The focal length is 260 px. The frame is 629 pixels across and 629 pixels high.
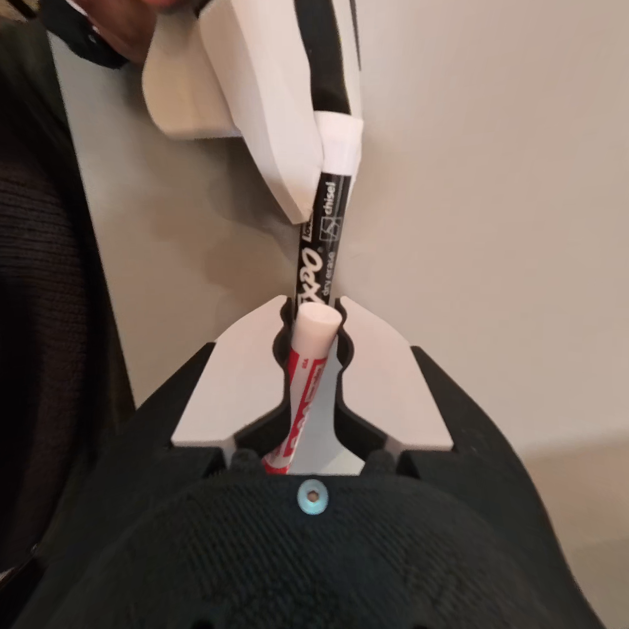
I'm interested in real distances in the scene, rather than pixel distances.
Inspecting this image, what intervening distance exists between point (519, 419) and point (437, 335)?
3.02 inches

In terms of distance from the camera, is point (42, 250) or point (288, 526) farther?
point (42, 250)

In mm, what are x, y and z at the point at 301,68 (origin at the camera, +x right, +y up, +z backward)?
(-4, 70, -75)

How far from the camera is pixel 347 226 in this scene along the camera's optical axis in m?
0.158

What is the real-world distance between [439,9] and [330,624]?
0.251m

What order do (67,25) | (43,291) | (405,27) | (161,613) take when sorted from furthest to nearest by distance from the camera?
(43,291) > (405,27) > (67,25) > (161,613)

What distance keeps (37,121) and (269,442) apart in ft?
1.006

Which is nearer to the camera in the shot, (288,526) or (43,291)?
(288,526)

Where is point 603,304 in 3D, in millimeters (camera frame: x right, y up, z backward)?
(179, 6, -163)

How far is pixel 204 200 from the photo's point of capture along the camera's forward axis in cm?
15.5

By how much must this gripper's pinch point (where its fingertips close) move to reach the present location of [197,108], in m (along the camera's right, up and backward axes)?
(-0.037, 0.058, 0.062)

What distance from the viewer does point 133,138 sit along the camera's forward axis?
152mm

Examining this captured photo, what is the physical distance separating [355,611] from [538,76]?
0.246 m

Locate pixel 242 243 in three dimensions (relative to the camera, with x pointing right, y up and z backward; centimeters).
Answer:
(-4.3, 4.3, -15.8)

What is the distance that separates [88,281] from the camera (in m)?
0.190

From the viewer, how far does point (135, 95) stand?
15.0cm

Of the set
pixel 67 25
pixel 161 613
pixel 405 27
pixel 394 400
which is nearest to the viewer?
pixel 161 613

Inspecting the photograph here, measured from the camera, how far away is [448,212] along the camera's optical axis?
15.8cm

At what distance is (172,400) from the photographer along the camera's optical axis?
7.3 centimetres

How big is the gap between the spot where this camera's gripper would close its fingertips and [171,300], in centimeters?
8.8

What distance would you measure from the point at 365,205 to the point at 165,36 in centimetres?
11.0

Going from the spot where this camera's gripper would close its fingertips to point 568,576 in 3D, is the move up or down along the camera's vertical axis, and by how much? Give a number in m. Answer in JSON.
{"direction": "down", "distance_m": 0.052}

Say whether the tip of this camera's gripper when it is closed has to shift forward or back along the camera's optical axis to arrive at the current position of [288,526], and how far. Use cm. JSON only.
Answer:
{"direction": "back", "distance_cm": 9.9}

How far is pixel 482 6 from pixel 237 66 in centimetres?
17.8

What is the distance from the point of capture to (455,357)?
0.166m

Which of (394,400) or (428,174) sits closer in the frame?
(394,400)

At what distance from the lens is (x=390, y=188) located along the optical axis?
157 millimetres
